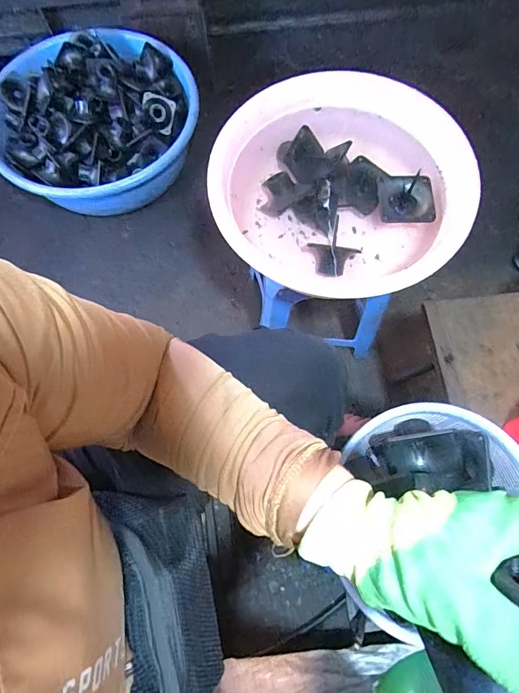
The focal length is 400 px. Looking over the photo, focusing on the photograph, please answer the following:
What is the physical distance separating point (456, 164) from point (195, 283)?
0.802m

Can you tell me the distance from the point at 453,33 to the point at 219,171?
4.774 feet

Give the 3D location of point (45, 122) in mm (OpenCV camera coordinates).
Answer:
(-622, -652, 1158)

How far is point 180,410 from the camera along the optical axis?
28.3 centimetres

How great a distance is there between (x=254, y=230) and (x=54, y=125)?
837 millimetres

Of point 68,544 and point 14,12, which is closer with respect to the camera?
point 68,544

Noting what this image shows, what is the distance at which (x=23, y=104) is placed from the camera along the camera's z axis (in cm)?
123.0

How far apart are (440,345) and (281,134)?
1.577 feet

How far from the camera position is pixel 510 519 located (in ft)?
0.634

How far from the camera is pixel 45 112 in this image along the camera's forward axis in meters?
1.128

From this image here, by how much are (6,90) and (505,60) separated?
1676 mm

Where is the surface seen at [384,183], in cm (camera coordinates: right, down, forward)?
(22.1, -28.8, 70.4)

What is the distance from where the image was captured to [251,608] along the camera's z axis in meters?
0.952

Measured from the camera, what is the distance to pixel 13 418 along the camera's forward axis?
0.151m

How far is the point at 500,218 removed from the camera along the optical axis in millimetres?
1375

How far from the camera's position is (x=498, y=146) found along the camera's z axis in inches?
56.66

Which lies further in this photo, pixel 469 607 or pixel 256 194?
pixel 256 194

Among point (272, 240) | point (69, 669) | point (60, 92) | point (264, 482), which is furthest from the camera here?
point (60, 92)

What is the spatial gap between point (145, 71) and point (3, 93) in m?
0.432

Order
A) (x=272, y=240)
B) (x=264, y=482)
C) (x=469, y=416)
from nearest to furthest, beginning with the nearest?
(x=264, y=482) < (x=469, y=416) < (x=272, y=240)

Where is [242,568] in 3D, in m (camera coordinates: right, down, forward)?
(-0.042, 0.558, 1.001)

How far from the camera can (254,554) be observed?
1.020 meters

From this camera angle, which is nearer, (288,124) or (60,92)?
(288,124)
